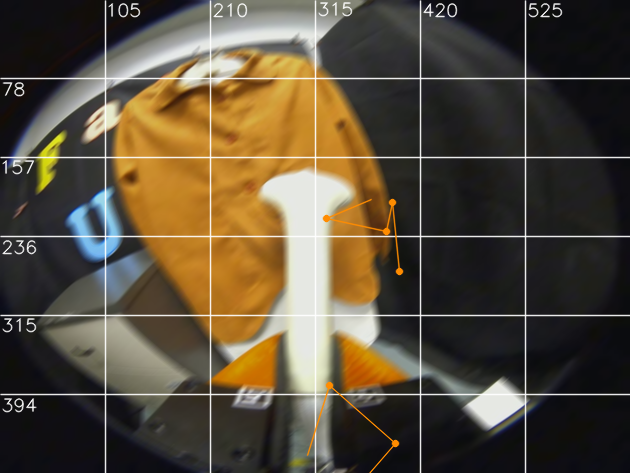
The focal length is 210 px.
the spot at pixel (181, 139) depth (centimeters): 27
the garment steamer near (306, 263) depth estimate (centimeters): 13
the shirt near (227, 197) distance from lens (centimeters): 31
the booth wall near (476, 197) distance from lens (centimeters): 48
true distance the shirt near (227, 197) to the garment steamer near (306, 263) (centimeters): 24
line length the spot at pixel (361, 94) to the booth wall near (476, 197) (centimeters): 67
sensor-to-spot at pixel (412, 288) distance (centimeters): 87
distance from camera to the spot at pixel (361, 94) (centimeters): 72
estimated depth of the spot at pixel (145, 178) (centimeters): 26
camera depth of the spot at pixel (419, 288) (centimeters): 82
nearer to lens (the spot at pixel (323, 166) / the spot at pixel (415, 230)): spot at pixel (323, 166)
